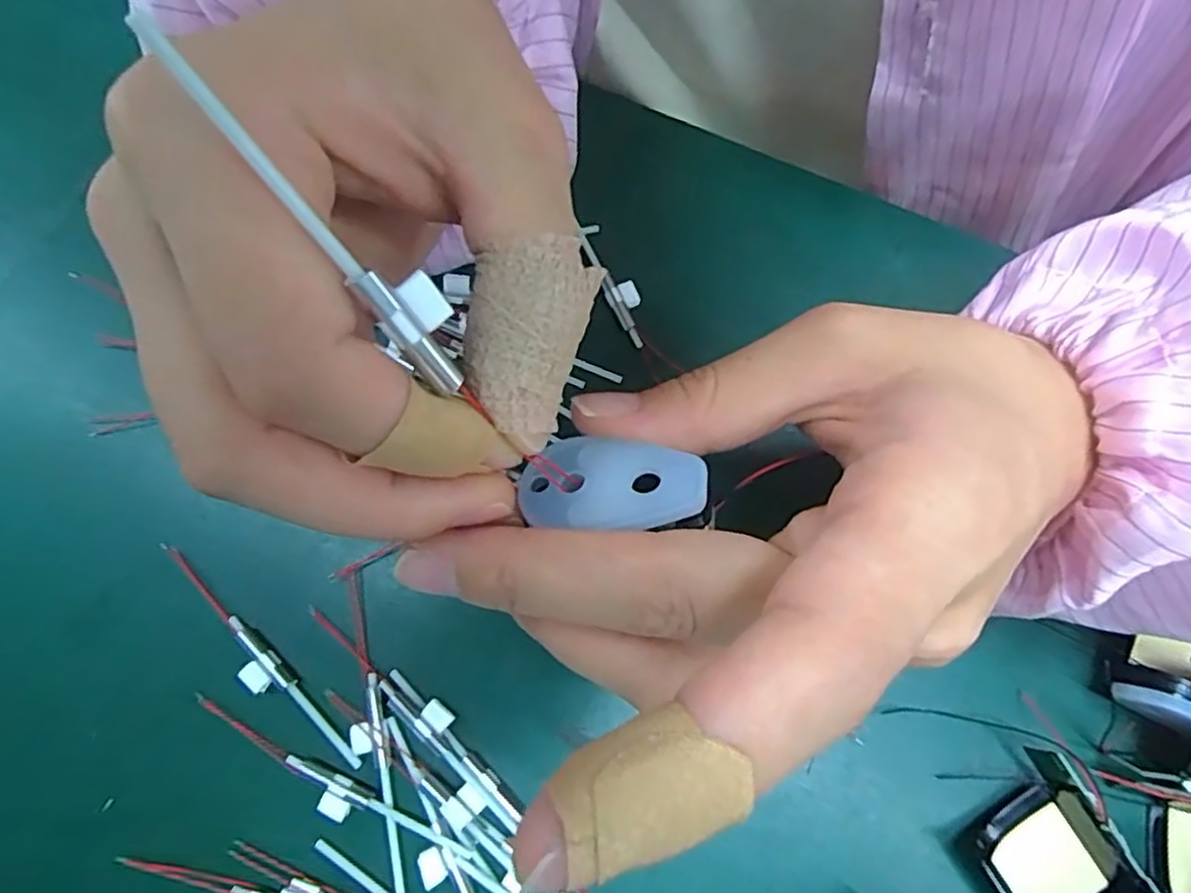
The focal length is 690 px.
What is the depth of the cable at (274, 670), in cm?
20.7
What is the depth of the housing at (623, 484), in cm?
13.1
